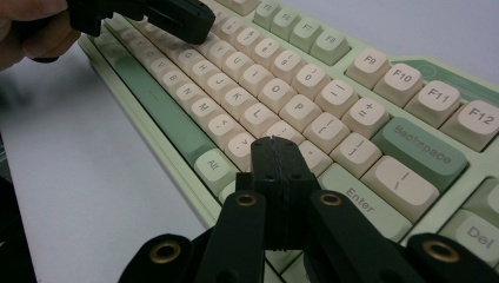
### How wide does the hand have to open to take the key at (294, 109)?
1.7 centimeters

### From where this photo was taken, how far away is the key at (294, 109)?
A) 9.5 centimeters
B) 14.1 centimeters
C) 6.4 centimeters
B)

